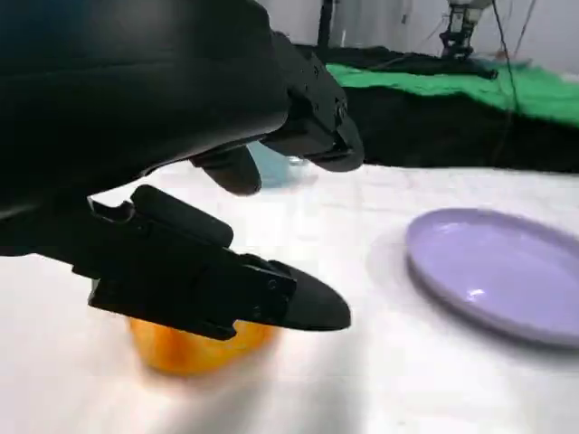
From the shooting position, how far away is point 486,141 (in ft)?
2.679

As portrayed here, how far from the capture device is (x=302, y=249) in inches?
14.72

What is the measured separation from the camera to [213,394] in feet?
0.721

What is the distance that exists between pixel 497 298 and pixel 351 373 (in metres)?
0.168

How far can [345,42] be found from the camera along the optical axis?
1.862m

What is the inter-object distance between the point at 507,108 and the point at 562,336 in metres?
0.684

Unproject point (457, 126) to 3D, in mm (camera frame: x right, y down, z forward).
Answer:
(367, -209, 799)

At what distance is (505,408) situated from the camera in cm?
22.6

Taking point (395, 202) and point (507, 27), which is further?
point (507, 27)

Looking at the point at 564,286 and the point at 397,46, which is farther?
the point at 397,46

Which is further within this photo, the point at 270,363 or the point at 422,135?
the point at 422,135

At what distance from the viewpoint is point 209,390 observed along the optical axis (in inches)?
8.74

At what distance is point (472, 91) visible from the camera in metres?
0.800

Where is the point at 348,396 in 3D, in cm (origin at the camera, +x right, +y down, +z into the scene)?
(3.5, 11.4, 22.6)

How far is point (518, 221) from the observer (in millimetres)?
406

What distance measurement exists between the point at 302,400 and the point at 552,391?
171 mm

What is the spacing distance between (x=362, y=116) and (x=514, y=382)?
63.2 centimetres

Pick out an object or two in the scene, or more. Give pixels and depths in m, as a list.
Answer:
- plate [498, 270]: 0.359 m
